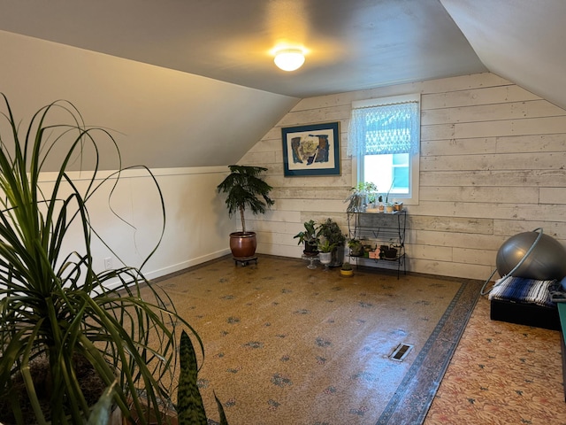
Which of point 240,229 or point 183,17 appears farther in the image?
point 240,229

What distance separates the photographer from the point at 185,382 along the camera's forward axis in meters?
0.67

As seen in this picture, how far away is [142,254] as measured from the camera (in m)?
4.62

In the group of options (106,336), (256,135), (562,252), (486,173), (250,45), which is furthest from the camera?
(256,135)

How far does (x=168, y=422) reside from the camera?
70 centimetres

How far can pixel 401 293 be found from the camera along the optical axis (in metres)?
3.94

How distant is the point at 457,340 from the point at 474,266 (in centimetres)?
155

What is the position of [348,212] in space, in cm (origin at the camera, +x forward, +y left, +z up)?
(476, -81, -1)

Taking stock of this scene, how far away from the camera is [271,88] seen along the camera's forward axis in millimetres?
4281

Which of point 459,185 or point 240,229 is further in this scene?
point 240,229

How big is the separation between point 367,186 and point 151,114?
254 cm

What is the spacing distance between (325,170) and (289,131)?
74 cm

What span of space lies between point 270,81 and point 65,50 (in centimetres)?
190

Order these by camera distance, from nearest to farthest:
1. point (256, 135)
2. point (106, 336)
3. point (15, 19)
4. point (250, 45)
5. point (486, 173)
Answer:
point (106, 336)
point (15, 19)
point (250, 45)
point (486, 173)
point (256, 135)

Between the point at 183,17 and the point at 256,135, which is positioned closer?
the point at 183,17

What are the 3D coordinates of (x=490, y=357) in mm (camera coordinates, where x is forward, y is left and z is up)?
(2656, -1418, -989)

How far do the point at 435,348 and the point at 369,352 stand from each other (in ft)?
1.59

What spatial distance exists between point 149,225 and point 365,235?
8.73 ft

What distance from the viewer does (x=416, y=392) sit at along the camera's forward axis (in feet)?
7.55

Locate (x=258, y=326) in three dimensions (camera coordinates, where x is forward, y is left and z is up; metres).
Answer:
(3.30, 0.21, -0.97)

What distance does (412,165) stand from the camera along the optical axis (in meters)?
4.41

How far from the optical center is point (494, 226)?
4.04 m

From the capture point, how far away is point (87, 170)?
4004 millimetres
